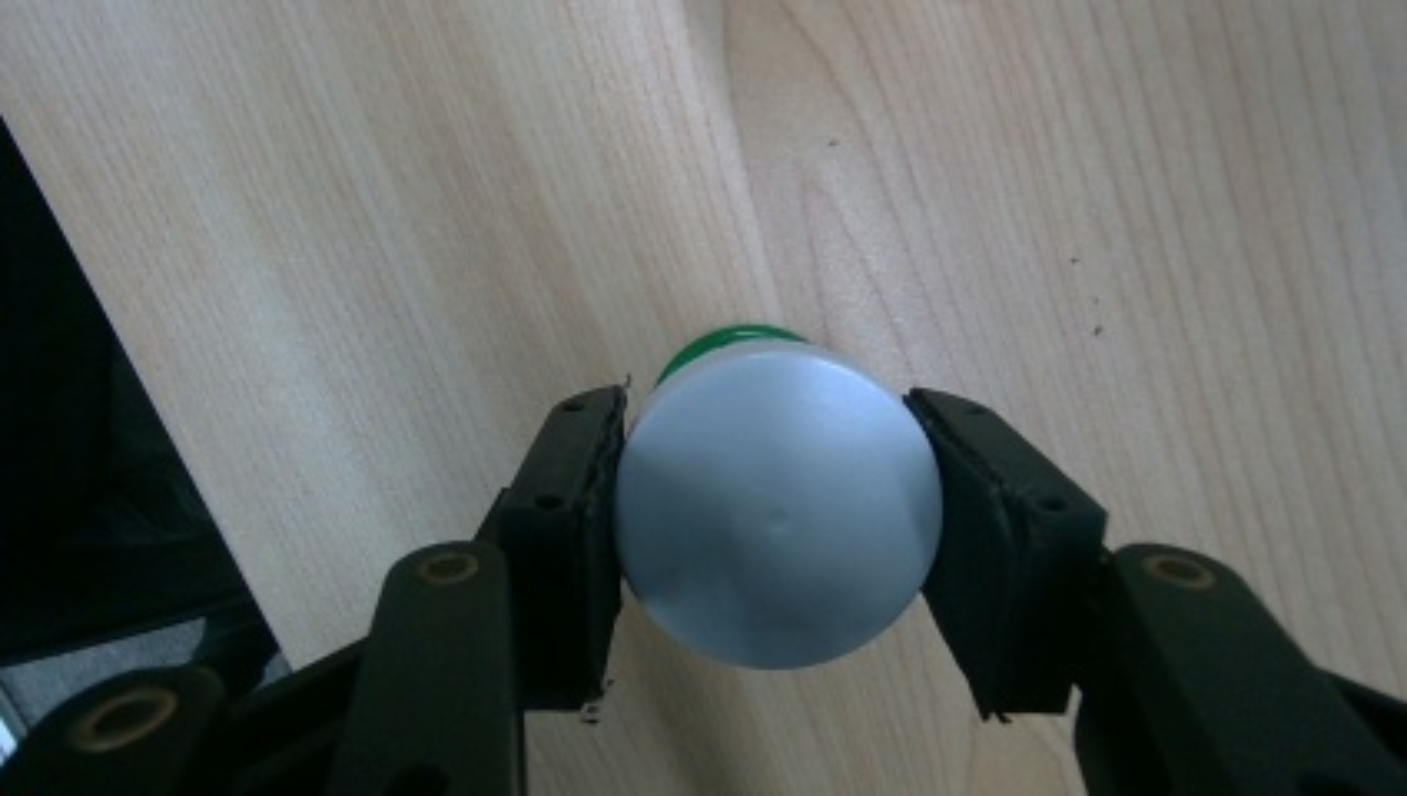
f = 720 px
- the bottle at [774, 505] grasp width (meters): 0.038
